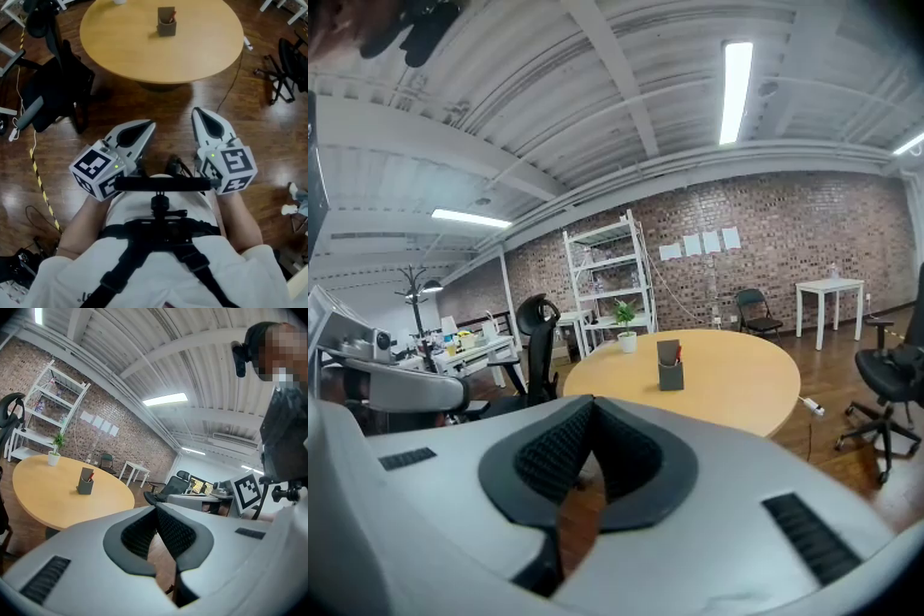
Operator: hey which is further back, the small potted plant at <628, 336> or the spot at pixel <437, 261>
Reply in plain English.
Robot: Of the two, the small potted plant at <628, 336> and the spot at pixel <437, 261>, the farther is the spot at pixel <437, 261>.
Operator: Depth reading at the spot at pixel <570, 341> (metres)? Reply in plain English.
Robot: Relative to the camera, the spot at pixel <570, 341> sits at a depth of 3.19 metres.
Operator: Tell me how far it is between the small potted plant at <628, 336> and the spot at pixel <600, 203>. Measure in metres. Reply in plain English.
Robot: The distance separating the small potted plant at <628, 336> and the spot at pixel <600, 203> is roughly 2.44 metres.
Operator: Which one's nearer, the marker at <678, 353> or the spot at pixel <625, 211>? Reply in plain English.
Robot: Measured from the camera, the closer of the marker at <678, 353> and the spot at pixel <625, 211> is the marker at <678, 353>.
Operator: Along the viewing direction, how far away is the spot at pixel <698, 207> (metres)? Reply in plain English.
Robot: In this image, the depth of the spot at pixel <698, 207> is roughly 2.23 metres.
